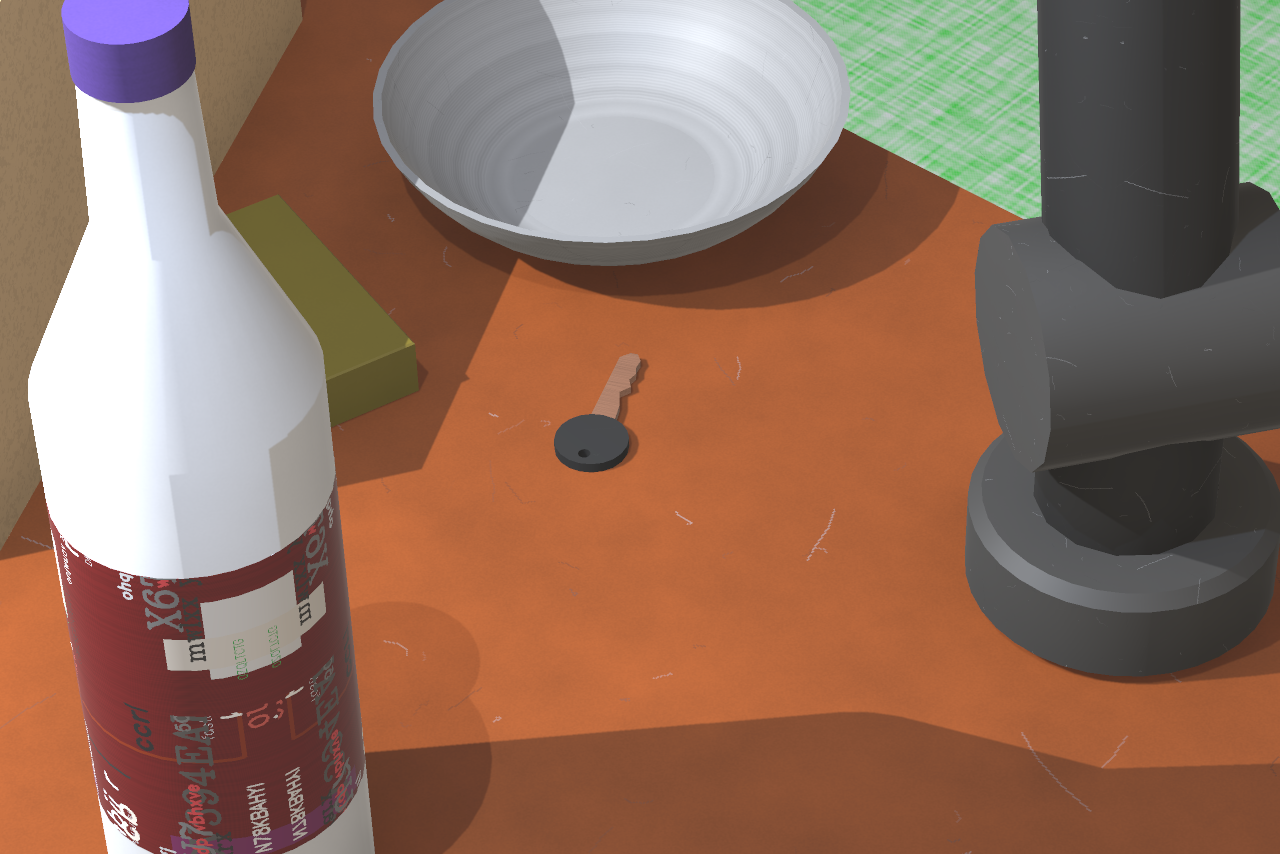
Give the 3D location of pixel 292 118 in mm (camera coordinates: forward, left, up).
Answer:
(1340, 126, 111)

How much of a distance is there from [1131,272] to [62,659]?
0.348 m

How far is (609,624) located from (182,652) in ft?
0.688

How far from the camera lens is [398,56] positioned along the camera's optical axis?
129.9 cm

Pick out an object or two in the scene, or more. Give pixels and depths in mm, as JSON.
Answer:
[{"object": "bottle", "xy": [192, 486], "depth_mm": 927}]

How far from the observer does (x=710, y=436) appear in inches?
47.54

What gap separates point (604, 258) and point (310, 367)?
30.0 cm

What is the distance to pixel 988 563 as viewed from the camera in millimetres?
1123

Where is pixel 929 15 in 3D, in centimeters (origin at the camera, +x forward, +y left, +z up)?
(275.8, -21.5, 30.6)

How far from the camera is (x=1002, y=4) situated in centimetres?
276.7

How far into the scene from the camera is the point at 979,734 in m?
1.106

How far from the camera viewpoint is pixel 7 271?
1.143 m

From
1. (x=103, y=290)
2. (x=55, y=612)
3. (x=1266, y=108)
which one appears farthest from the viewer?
(x=1266, y=108)

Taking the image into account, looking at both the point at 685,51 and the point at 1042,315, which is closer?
the point at 1042,315

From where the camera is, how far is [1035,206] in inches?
101.83

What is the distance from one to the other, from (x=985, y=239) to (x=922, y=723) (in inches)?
5.75

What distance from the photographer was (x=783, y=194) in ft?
4.051

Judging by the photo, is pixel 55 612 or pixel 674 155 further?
pixel 674 155
